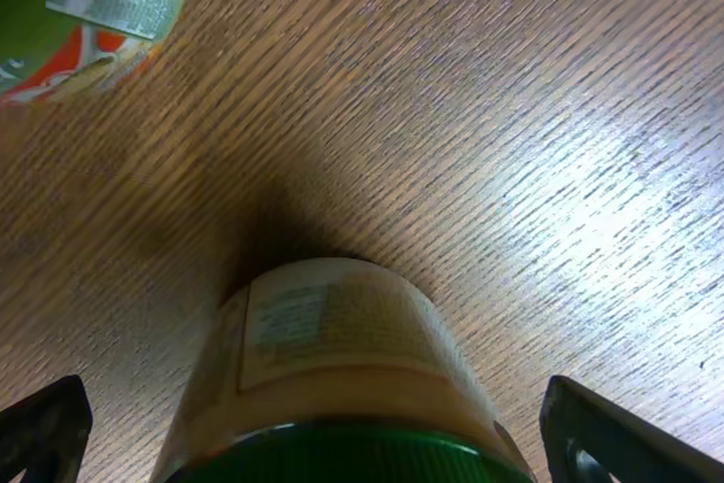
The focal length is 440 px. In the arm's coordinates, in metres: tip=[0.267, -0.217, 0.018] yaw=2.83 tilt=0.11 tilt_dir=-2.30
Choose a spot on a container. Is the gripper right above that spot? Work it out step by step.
Container: pixel (334, 395)
Going straight down, the gripper lands at: (316, 331)
Error right in the picture ≈ 0.001 m
Error up in the picture ≈ 0.022 m, ignoring height (the point only appears below the landing spot because of the viewpoint)
Picture right, in the arm's axes = (cos(yaw), sin(yaw)) = (cos(2.83), sin(2.83)) = (-0.952, 0.307)
Picture up, in the arm's axes = (-sin(yaw), cos(yaw)) = (-0.307, -0.952)
Move = error right * picture right + error up * picture up = 0.001 * (-0.952, 0.307) + 0.022 * (-0.307, -0.952) = (-0.008, -0.021) m
Target = tip + move = (0.267, -0.217) + (-0.008, -0.021) = (0.259, -0.238) m
Distance to move = sqrt((-0.008)^2 + (-0.021)^2) = 0.022 m
Lined up (within 0.02 m)? 0.022 >= 0.02, so no
